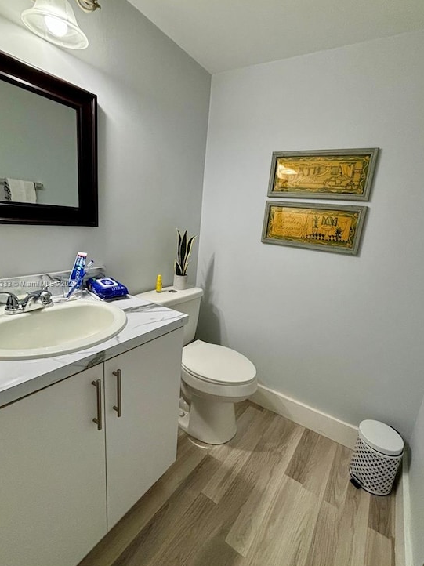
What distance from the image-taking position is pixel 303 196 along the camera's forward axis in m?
1.48

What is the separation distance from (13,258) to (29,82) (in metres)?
0.64

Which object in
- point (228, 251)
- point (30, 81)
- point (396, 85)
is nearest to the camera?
point (30, 81)

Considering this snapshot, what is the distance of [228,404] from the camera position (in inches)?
58.3

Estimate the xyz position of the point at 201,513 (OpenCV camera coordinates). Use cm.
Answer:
(-4, 102, 116)

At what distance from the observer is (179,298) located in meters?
1.52

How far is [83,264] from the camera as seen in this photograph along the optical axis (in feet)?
3.90

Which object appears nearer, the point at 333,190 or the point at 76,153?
the point at 76,153

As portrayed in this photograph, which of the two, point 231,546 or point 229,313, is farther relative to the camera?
point 229,313

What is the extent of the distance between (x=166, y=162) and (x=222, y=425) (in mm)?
1555

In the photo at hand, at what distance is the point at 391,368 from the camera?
134 centimetres

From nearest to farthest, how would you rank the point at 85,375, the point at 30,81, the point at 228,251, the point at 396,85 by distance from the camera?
the point at 85,375 → the point at 30,81 → the point at 396,85 → the point at 228,251

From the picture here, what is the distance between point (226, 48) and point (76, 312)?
157 cm

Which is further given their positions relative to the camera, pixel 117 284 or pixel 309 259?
pixel 309 259

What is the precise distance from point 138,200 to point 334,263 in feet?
3.74

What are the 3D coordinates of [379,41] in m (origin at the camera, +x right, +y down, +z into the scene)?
(0.78, -1.12, 1.19)

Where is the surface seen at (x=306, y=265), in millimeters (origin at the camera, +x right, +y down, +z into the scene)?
(562, -104, 1534)

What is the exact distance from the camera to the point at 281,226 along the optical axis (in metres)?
1.58

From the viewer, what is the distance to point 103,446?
873 mm

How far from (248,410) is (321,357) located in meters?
0.65

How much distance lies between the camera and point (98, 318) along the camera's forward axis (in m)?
1.11

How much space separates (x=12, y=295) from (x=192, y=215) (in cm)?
115

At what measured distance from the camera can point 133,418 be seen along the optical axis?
0.96 metres
